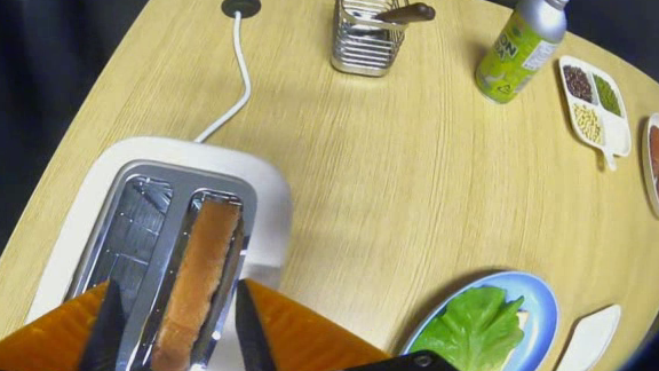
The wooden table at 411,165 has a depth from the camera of 404 millimeters.
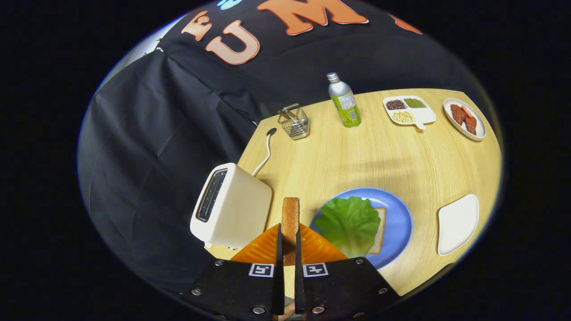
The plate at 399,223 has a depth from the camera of 190 millimeters.
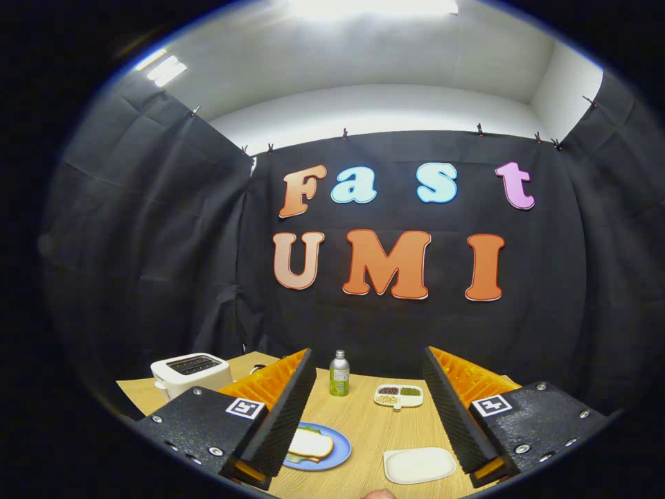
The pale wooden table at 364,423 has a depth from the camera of 427 millimeters.
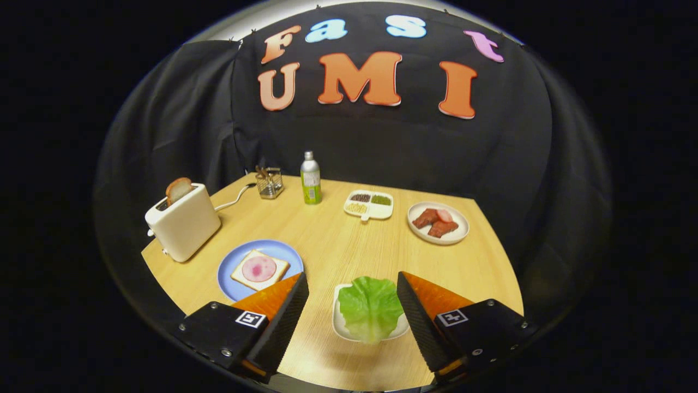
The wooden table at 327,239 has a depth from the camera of 453 millimeters.
